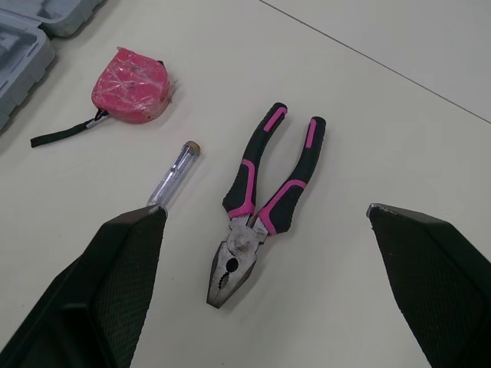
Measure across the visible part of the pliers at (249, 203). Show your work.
Real size ≈ 4.8 cm
Edges: (227, 194), (291, 222)
Size in the image = √((291 − 227)² + (222 − 194)²) = 70 px
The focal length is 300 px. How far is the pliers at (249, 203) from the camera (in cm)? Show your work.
Depth = focal length × real size / size in the image = 300 × 4.8 / 70 = 20.6 cm
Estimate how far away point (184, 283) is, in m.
0.202
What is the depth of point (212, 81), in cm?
25.4
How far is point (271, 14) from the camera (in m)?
0.277
